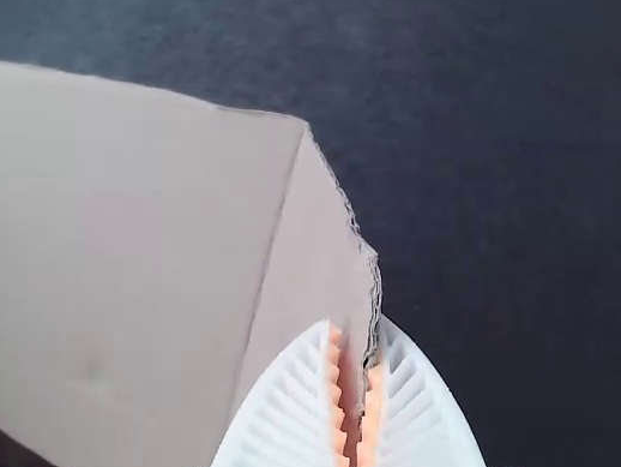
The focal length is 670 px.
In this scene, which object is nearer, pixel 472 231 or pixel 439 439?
pixel 439 439

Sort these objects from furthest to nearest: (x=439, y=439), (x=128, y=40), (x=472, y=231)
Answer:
(x=128, y=40), (x=472, y=231), (x=439, y=439)

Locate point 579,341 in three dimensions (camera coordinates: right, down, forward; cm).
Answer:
(11.5, 4.7, 26.2)

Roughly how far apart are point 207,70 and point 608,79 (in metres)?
0.23

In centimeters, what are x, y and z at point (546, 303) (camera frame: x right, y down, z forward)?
(10.2, 3.1, 27.2)

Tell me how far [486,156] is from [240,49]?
156mm

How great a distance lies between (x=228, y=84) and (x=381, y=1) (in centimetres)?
10.3

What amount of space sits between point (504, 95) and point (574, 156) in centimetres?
5.1

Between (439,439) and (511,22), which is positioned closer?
(439,439)

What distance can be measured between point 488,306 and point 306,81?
157 millimetres

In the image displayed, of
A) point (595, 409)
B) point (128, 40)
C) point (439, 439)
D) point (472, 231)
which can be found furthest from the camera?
point (128, 40)

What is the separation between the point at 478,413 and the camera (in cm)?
25.8

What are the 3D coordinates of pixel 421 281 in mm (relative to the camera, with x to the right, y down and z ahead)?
(49, 21, 289)

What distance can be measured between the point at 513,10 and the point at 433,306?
186mm

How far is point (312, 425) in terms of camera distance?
0.12 meters

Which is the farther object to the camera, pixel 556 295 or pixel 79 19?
pixel 79 19

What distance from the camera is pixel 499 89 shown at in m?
0.33

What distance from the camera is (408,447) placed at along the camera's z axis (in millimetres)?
112

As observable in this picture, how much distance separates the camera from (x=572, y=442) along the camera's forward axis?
9.56 inches

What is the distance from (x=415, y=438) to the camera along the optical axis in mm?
114

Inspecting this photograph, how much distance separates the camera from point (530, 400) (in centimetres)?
25.5

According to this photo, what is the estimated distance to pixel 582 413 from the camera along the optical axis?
0.811 feet

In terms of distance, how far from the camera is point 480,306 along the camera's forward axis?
0.912 feet
